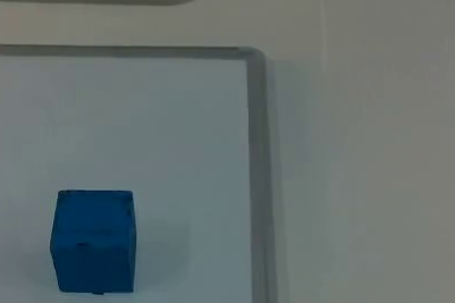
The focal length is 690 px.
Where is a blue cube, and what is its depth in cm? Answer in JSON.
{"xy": [94, 224], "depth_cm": 43.1}
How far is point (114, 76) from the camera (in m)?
0.619
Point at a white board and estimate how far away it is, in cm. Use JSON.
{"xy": [16, 129], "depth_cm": 57.6}
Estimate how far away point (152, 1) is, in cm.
75.5
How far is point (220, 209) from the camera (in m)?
0.511
